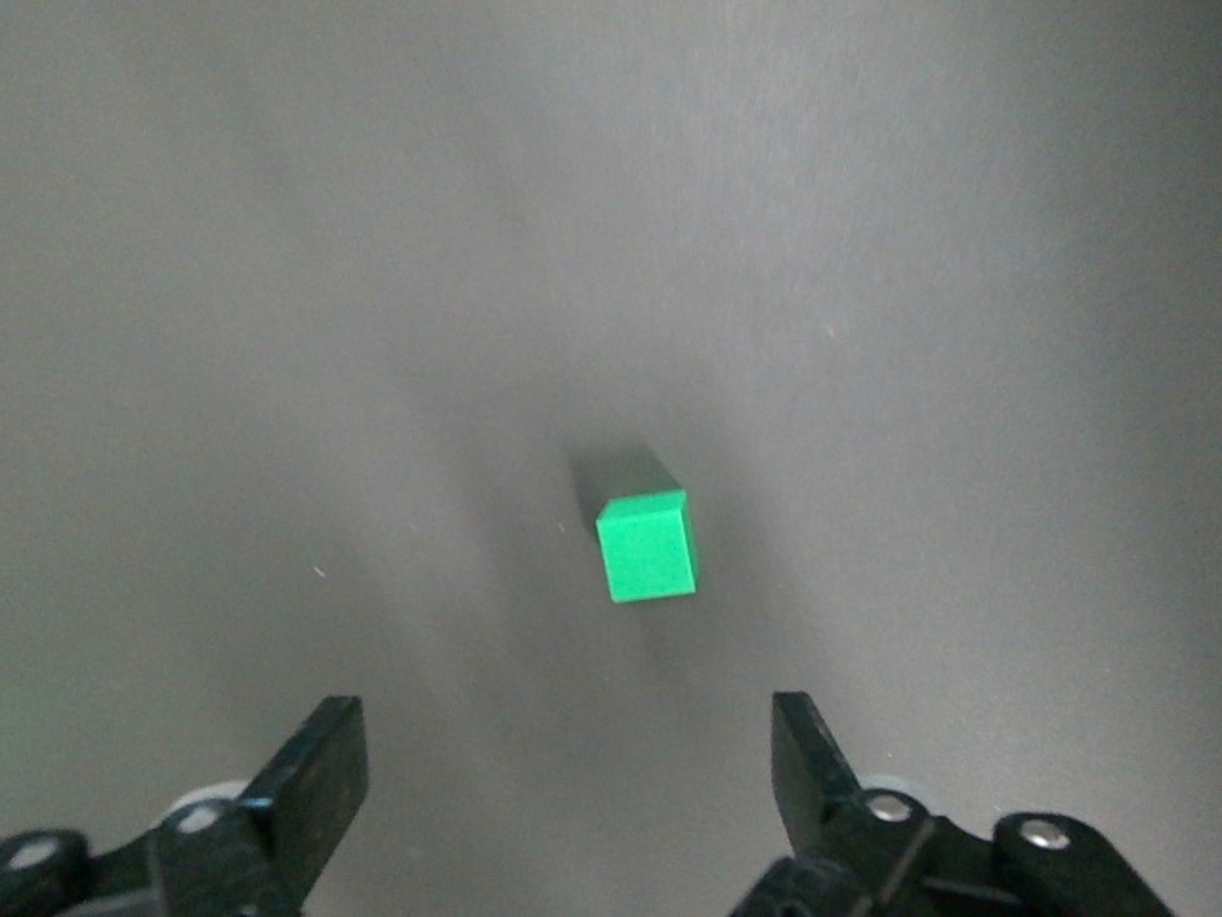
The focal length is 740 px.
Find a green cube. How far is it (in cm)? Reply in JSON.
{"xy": [646, 539], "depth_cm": 30.0}
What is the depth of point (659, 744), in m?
0.354
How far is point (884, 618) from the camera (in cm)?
32.6
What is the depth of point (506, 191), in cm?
31.3
